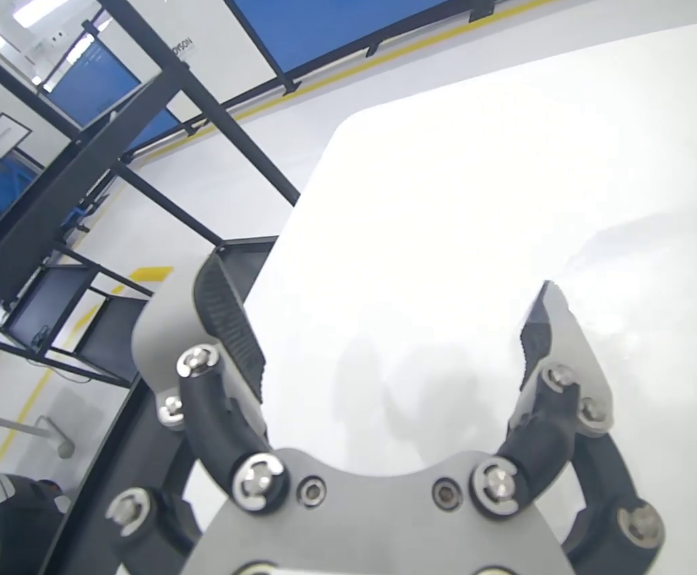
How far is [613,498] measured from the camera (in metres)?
0.063

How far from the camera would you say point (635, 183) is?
0.164m

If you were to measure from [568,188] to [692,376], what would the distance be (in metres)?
0.122

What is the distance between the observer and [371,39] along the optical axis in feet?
6.555

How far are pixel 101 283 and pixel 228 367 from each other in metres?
2.391

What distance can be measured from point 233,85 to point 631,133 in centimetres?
313.5

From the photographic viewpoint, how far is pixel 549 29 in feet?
4.094

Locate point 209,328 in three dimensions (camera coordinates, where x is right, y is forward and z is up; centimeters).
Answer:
(-3.6, 8.8, -1.1)

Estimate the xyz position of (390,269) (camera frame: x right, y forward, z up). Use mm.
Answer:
(31, 233, 13)

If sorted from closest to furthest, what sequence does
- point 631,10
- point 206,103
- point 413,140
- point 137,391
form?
point 413,140 < point 206,103 < point 137,391 < point 631,10

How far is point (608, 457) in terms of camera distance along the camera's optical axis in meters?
0.067

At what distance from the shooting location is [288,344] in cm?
25.0

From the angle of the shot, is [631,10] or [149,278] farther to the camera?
[149,278]

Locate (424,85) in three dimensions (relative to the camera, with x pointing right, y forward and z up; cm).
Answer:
(37.3, 150.0, 99.9)

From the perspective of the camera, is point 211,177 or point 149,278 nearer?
point 149,278

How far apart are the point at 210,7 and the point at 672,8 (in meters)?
2.651

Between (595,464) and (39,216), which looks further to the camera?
(39,216)

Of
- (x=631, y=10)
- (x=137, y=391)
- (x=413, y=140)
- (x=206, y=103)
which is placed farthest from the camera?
(x=631, y=10)

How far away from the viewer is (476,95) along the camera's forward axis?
276 mm

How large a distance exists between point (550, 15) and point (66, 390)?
2965 mm

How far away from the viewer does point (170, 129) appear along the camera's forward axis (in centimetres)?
310.4

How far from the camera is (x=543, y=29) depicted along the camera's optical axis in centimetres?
126.2

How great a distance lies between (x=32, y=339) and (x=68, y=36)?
155.65 inches
